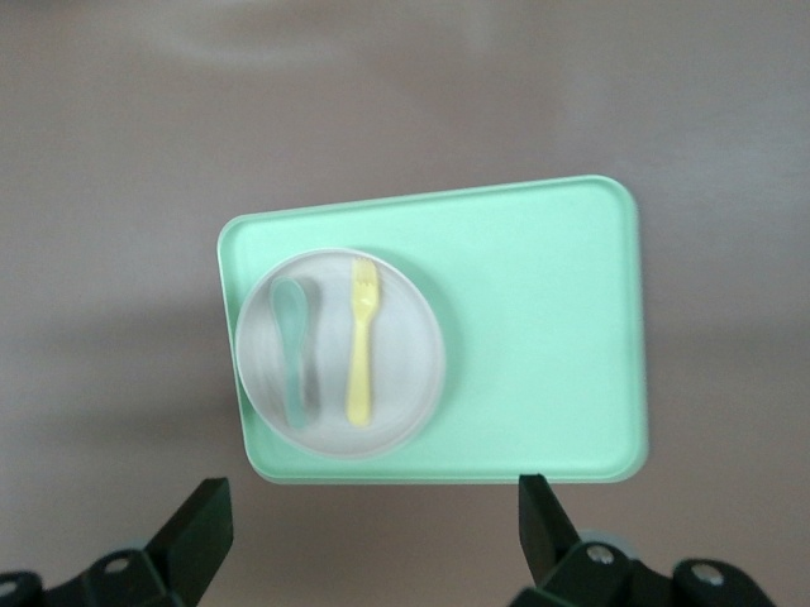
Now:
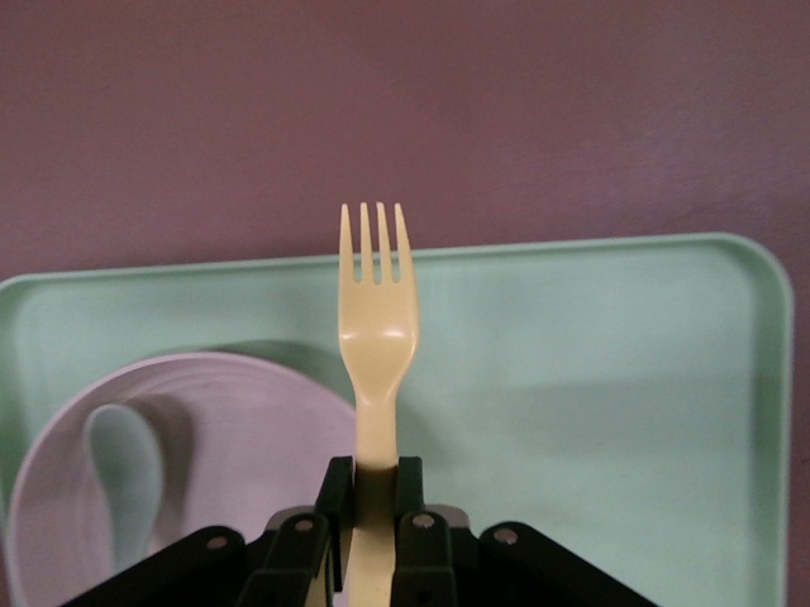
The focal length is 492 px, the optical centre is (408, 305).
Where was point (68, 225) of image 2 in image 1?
[259, 189]
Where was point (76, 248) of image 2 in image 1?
[263, 200]
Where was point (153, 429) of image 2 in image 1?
[303, 293]
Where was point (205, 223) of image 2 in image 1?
[328, 184]
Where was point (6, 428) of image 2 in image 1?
[229, 295]
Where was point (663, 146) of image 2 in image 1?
[566, 131]
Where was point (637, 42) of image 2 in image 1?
[549, 77]
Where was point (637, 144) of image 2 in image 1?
[551, 131]
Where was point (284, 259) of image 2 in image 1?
[369, 200]
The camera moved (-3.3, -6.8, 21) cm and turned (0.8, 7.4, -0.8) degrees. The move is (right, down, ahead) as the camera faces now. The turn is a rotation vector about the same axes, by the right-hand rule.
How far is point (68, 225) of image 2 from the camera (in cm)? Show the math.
Same point in image 1: (259, 189)
Lens distortion: small
Without the rotation = (259, 189) rotated by (-0.8, -7.4, 0.8) degrees = (189, 188)
Disparity in x = 189 - 68 = 121 px
Pixels from centre = 189 - 408 = -219 px
Depth = (focal length * move right - pixels from centre * move ahead) / disparity = (492 * (-3.3) - (-219) * 21) / 121 = (-1623.6 - (-4599)) / 121 = 2975.4 / 121 = 24.6 cm
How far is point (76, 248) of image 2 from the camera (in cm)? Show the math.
Same point in image 1: (263, 200)
Lens distortion: small
Without the rotation = (263, 200) rotated by (-0.8, -7.4, 0.8) degrees = (193, 200)
Disparity in x = 193 - 76 = 117 px
Pixels from centre = 193 - 408 = -215 px
Depth = (focal length * move right - pixels from centre * move ahead) / disparity = (492 * (-3.3) - (-215) * 21) / 117 = (-1623.6 - (-4515)) / 117 = 2891.4 / 117 = 24.7 cm
